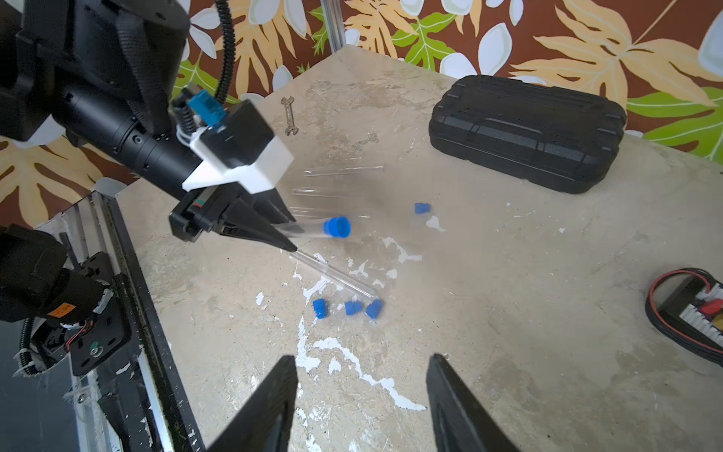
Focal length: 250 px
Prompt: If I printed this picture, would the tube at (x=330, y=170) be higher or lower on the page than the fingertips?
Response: The tube at (x=330, y=170) is higher in the picture.

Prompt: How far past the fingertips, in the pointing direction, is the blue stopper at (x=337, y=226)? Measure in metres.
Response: About 0.124 metres, forward only.

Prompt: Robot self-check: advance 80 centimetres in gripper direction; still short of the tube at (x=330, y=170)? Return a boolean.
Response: false

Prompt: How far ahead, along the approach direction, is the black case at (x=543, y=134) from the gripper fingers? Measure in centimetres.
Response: 30.0 centimetres along the approach axis.

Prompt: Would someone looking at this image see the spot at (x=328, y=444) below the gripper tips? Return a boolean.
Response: True.

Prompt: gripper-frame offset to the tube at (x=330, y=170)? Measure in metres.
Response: The gripper should go 0.060 metres to the left, 0.039 metres down and 0.408 metres forward.

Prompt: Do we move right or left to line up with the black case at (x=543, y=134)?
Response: Right, as far as I can tell.

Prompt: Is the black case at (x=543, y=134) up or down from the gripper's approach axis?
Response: The gripper should go up.

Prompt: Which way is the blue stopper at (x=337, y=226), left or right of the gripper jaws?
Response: Hmm, left.

